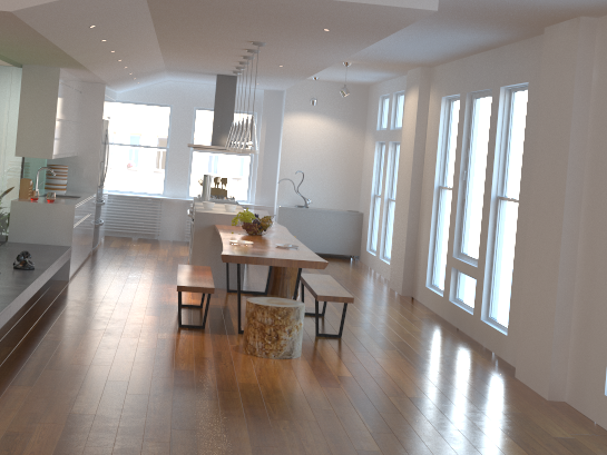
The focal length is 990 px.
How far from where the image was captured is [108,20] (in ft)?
23.2

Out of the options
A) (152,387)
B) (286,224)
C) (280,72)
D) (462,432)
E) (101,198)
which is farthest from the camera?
(286,224)

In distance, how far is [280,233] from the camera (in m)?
10.6

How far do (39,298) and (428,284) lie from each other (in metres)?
4.26

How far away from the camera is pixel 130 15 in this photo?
7.06 meters

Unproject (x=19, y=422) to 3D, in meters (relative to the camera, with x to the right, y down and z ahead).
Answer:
(-1.54, 1.05, 5.45)

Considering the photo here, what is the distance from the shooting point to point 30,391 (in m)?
6.10

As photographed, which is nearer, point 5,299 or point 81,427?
point 81,427

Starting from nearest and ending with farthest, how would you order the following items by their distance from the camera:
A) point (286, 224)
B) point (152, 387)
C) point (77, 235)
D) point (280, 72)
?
point (152, 387), point (77, 235), point (280, 72), point (286, 224)

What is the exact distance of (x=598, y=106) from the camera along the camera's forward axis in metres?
6.77

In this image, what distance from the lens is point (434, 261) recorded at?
11.1 m

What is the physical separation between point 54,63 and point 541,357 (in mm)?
5646

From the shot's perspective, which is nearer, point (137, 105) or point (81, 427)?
point (81, 427)

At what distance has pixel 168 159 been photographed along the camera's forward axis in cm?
1567

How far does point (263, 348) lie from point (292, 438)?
80.9 inches

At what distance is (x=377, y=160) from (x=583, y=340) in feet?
26.3

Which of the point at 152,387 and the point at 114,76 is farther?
the point at 114,76

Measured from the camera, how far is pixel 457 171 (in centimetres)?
1016

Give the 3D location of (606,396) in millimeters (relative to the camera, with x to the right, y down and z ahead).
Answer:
(1928, 1072, 6416)

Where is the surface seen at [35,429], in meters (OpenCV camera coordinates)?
(-1.43, 1.07, 5.33)

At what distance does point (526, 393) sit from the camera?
7227mm

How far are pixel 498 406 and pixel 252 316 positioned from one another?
2.00 m

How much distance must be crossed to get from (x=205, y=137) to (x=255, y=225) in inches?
244
